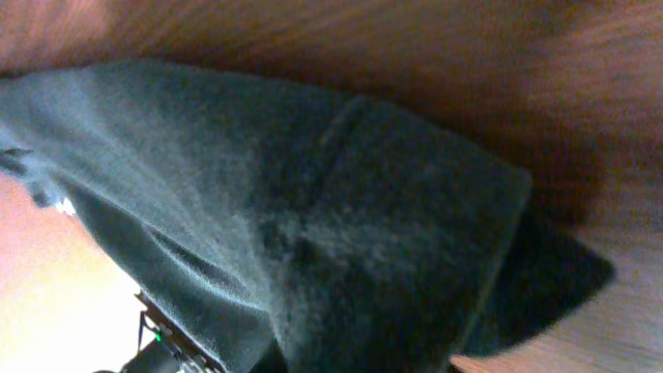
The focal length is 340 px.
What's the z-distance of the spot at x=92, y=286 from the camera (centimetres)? The spot at x=92, y=286 sits about 87.6 centimetres away.
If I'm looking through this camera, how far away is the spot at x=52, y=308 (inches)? It's about 32.3 inches away.
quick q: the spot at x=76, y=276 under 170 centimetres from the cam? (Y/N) Y
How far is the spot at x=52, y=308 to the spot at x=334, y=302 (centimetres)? Around 105.5 centimetres.
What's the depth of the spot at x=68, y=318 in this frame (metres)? Around 0.848 metres.
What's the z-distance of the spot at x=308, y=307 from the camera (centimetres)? Depth: 6.6 centimetres.
